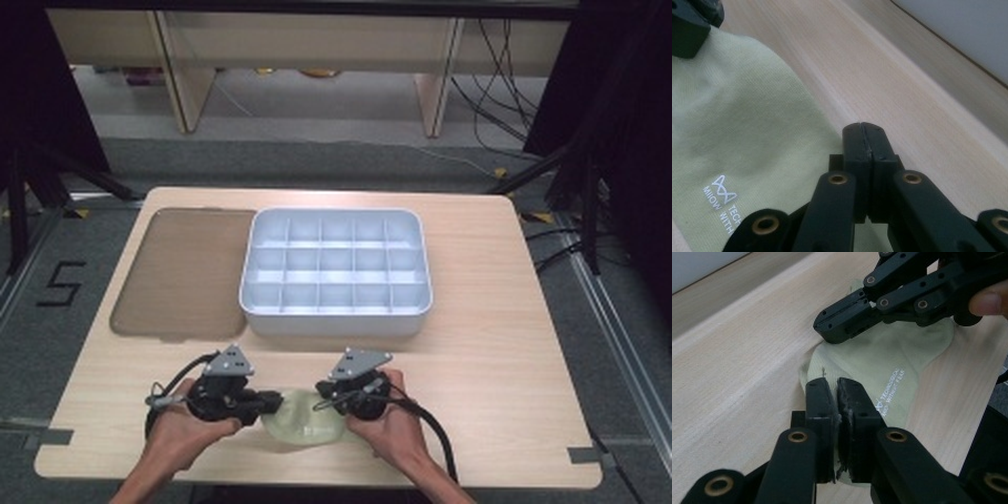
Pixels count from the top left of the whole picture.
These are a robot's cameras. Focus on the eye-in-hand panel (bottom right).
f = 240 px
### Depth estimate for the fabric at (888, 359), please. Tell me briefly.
Maybe 0.193 m.

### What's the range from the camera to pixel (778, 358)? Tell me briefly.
I'd say 0.168 m.

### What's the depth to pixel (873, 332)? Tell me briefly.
Its depth is about 0.199 m.

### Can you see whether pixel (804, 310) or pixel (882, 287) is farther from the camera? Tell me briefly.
Pixel (804, 310) lies farther out.

